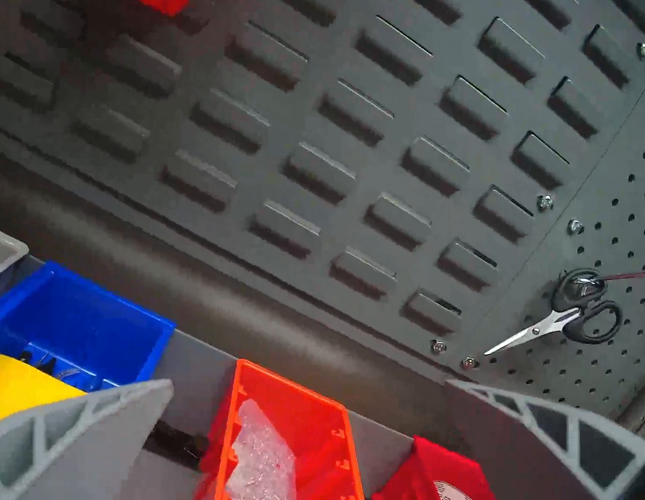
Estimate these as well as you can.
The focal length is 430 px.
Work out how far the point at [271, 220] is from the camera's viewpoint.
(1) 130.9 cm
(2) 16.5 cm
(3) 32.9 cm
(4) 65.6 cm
3
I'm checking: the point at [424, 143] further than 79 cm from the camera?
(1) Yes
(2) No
2
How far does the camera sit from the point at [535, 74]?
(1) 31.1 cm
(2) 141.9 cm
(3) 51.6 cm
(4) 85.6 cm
1
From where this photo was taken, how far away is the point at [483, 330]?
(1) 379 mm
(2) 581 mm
1
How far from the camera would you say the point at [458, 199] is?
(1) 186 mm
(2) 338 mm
2
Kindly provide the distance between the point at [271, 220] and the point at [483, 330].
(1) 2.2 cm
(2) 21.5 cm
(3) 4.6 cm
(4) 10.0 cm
2
